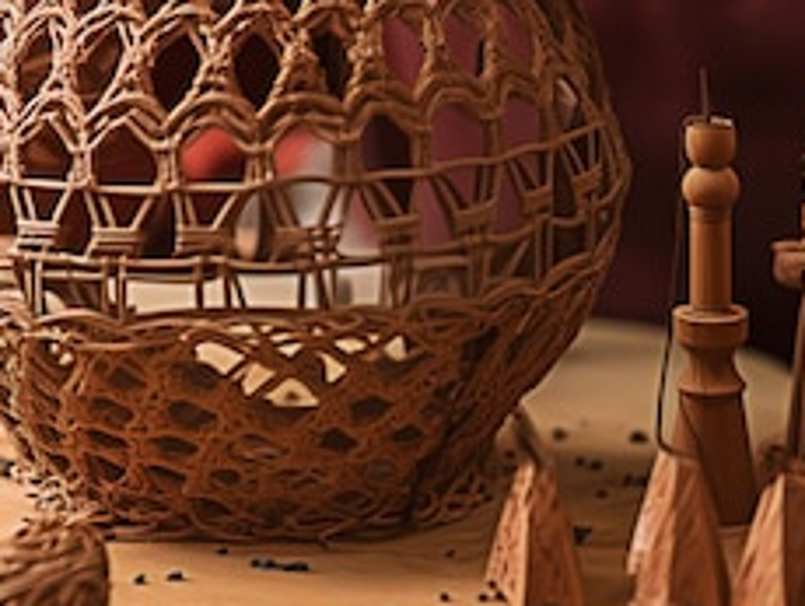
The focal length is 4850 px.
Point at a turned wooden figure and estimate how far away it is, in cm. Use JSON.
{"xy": [715, 327], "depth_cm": 142.3}
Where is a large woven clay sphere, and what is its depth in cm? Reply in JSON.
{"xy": [253, 190], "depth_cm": 138.5}
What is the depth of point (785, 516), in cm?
136.2
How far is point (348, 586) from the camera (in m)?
1.406
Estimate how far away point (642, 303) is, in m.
1.733
